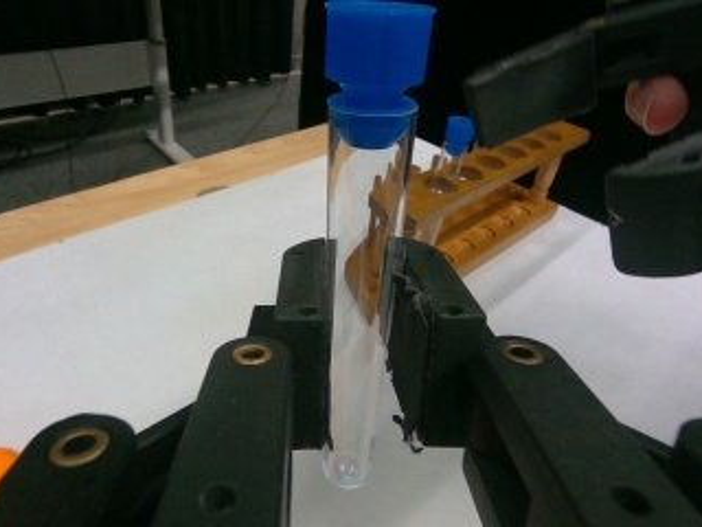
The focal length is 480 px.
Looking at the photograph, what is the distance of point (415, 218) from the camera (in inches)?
10.62

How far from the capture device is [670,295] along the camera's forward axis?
1.287ft

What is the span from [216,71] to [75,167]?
3.136 ft

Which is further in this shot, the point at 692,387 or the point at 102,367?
the point at 692,387

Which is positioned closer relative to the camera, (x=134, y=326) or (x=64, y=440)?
(x=64, y=440)

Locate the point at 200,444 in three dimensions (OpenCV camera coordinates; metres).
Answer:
(-0.017, 0.021, 0.053)

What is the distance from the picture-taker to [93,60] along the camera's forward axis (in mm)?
1472

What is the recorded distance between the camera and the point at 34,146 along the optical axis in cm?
168.4

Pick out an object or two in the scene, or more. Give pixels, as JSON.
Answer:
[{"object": "clear test tube", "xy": [365, 273]}]

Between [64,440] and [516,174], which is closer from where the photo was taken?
[64,440]

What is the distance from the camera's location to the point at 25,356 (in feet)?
0.846

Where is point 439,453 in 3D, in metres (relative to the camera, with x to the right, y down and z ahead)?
(0.046, 0.099, 0.252)

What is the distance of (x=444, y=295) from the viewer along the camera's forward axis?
80 millimetres

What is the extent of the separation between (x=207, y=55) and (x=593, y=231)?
86.21 inches

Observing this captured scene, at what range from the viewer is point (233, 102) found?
2275 millimetres

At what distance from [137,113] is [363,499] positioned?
2176mm

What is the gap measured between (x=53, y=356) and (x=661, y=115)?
0.307 metres

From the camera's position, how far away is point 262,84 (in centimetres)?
251.9
